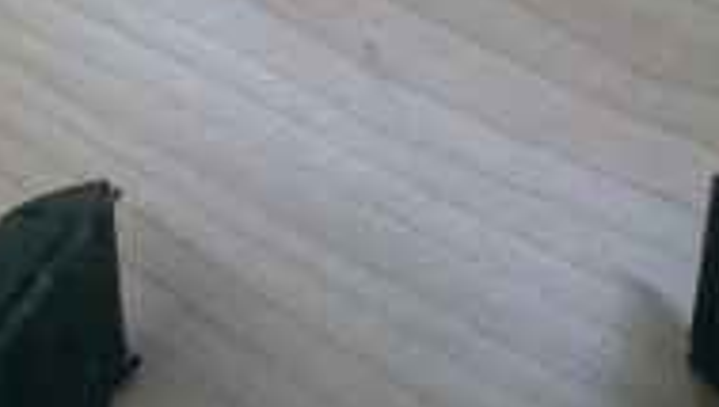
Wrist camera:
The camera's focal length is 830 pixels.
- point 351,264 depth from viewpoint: 11.0 centimeters
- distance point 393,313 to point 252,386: 2.0 centimeters
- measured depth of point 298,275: 10.9 centimeters
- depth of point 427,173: 11.6 centimeters
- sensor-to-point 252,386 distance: 10.2 centimeters
